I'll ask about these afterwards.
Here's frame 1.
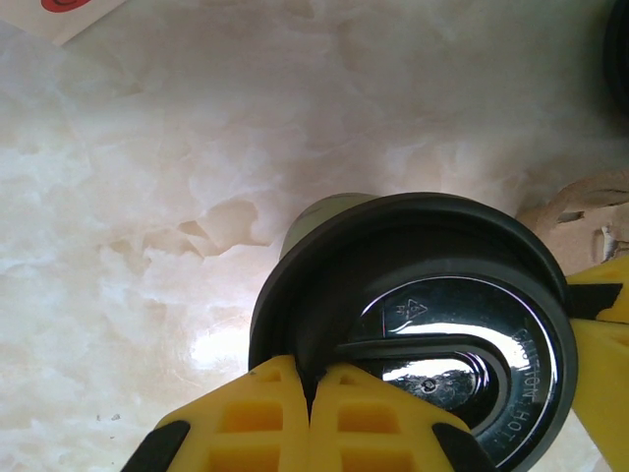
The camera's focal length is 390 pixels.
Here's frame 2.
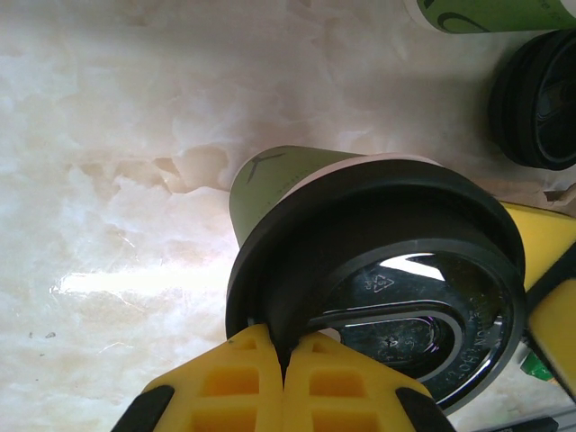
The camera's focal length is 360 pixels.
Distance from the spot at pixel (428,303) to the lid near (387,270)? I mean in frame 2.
1.6 cm.
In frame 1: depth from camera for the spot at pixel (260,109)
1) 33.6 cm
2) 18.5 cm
2)
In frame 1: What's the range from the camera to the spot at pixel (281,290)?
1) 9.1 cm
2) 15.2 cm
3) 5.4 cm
1)
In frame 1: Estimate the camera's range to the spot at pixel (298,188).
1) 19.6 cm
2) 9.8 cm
1)
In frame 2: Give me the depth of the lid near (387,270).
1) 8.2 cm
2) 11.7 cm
1)
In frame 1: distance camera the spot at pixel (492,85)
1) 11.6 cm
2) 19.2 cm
2)
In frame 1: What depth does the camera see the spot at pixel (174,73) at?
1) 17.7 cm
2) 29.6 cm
1)
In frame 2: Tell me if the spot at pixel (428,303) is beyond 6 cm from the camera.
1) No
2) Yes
2)
